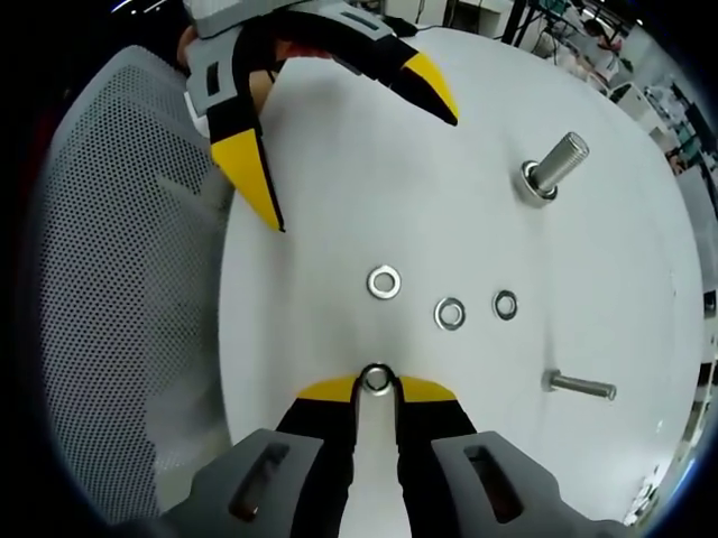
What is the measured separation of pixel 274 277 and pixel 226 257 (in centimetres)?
4.1

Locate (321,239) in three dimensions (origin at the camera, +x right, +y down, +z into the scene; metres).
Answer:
(-0.027, -0.021, 0.141)

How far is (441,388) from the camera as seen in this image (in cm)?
8.9

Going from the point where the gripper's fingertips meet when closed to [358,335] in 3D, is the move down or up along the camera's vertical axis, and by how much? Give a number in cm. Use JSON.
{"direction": "up", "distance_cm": 2.8}

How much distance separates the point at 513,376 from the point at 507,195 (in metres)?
0.124

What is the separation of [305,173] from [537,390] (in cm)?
22.0

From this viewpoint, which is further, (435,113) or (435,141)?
(435,141)

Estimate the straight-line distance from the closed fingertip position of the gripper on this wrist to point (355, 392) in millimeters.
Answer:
40

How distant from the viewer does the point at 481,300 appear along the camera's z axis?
130mm

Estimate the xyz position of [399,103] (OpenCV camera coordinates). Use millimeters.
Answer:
(29, -147, 165)

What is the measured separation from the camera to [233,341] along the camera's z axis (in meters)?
0.129

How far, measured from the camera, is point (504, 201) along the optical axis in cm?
14.3

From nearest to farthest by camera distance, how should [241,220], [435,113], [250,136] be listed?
[250,136]
[435,113]
[241,220]

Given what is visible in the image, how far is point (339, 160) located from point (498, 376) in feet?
0.579

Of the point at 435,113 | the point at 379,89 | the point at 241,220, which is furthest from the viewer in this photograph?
the point at 379,89

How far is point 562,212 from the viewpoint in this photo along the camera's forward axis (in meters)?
0.141

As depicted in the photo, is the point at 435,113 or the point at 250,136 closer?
the point at 250,136

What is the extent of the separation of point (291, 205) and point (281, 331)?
8.0 centimetres

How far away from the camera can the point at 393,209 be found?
0.143 metres

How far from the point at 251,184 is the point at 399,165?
10.4 centimetres

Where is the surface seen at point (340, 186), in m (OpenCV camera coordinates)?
(-0.017, -0.058, 0.148)

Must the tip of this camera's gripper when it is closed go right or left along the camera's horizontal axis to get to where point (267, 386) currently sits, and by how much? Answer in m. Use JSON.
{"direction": "left", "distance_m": 0.064}

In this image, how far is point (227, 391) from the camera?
0.123 meters

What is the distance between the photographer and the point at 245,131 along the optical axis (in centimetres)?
7.6

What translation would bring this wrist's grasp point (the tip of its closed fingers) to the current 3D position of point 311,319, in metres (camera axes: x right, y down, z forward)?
(-0.035, -0.036, 0.006)

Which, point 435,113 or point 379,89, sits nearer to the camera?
point 435,113

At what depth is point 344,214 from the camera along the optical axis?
14.3 cm
